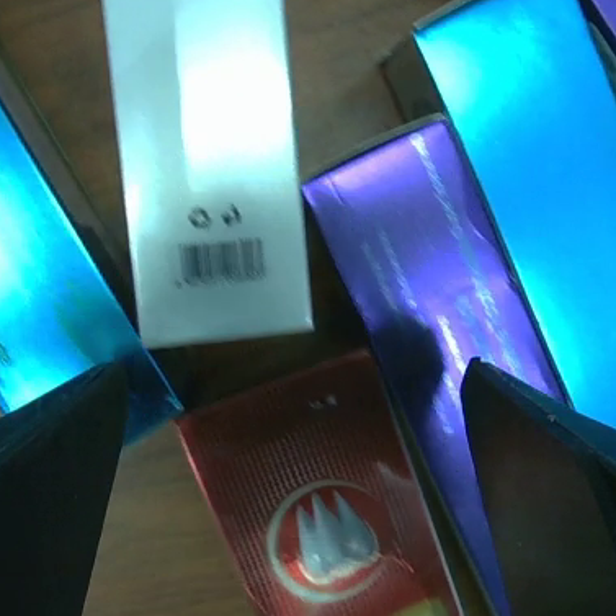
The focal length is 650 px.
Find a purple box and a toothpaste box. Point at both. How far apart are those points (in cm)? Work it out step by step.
Purple box: pixel (407, 227), depth ≈ 15.8 cm
Toothpaste box: pixel (303, 468), depth ≈ 17.2 cm
Difference across the image ≈ 6.8 cm
Depth difference = 17.2 - 15.8 = 1.4 cm
Total distance = √(difference across the image² + depth difference²) = √(6.8² + 1.4²) = 6.9 cm
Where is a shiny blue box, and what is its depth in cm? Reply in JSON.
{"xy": [508, 61], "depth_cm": 15.4}
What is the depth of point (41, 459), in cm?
10.2
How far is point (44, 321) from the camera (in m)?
0.153
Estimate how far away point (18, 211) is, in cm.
15.0
